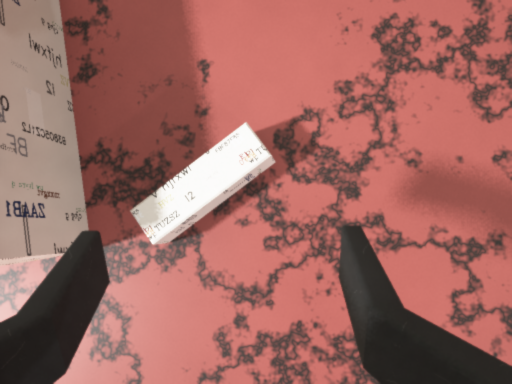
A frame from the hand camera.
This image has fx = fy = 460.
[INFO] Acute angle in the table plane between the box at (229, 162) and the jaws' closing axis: 35°
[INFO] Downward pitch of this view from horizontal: 81°
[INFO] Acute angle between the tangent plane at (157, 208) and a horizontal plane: 0°
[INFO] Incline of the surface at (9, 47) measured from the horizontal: 90°
